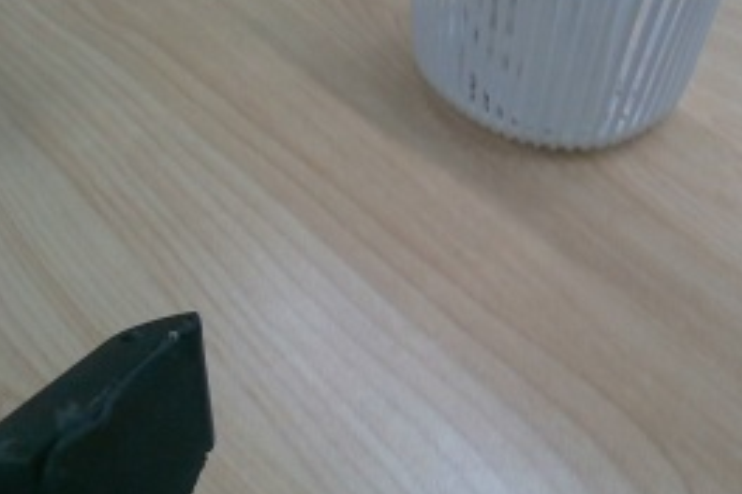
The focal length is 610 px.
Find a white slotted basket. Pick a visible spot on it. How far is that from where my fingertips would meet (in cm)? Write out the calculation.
Where the fingertips would meet: at (485, 335), depth: about 11.2 cm
White slotted basket: at (560, 43), depth: about 21.3 cm
Forward = object depth - fingertip depth = 21.3 - 11.2 = 10.1 cm
Right of the fingertips: about 3.4 cm
Down from the fingertips: about -9.6 cm
Distance = sqrt(forward^2 + right^2 + down^2) = sqrt(10.1^2 + 3.4^2 + (-9.6)^2) = 14.3 cm
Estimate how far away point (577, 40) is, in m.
0.211
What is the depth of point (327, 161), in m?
0.251
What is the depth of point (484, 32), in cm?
22.5
